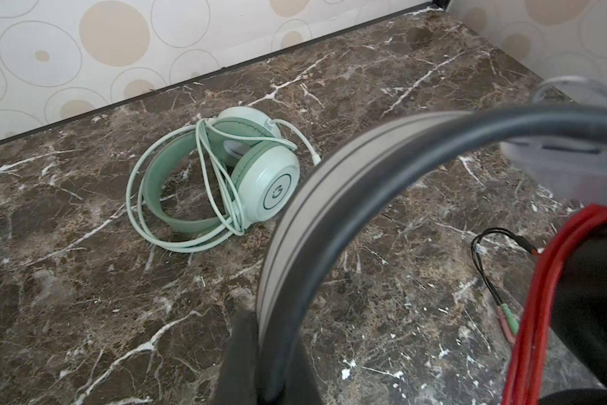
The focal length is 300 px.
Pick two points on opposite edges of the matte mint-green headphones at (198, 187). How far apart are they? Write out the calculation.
Actual span ≈ 28.4 cm
Edges: (134, 226), (297, 129)
Apparent span = √((297 - 134)² + (226 - 129)²) = 190 px
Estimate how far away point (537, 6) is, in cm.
60.1
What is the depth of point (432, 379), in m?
0.31
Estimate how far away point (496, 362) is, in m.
0.32
